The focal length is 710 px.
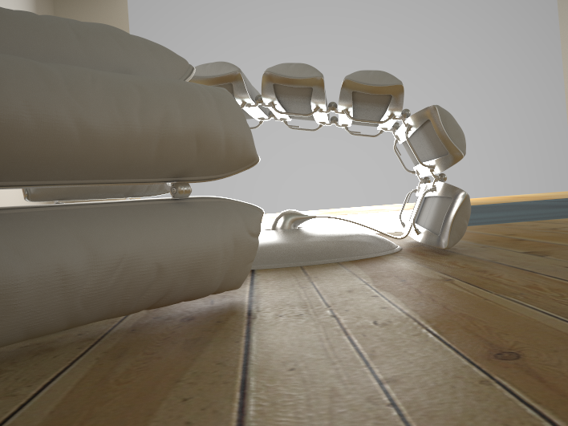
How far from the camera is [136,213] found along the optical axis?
828mm

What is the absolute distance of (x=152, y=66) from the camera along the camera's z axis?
995mm

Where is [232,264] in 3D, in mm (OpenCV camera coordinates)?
(-67, 66, 934)

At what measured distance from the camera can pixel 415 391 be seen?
0.48 metres

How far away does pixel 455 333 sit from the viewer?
0.65 metres

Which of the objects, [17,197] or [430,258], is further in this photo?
[17,197]

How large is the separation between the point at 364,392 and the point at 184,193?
0.48 m

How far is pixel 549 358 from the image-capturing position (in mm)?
535

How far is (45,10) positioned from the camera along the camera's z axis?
6.97 metres

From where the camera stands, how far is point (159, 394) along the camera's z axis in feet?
1.74

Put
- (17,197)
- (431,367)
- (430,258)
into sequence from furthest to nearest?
(17,197)
(430,258)
(431,367)

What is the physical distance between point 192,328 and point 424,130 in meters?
0.80

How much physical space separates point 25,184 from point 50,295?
0.12m

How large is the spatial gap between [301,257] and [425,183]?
50cm

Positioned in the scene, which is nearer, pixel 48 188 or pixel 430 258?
pixel 430 258

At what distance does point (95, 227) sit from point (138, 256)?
6cm

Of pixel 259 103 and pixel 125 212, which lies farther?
pixel 259 103

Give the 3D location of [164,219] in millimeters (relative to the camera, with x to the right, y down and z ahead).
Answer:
(-140, 7, 848)

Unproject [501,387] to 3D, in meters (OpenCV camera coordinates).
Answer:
(0.14, 0.12, 0.47)

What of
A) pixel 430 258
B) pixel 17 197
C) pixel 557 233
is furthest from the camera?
pixel 17 197

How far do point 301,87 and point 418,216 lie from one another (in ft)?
1.48

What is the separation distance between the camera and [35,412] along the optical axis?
511 millimetres

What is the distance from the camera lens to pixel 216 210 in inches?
36.9
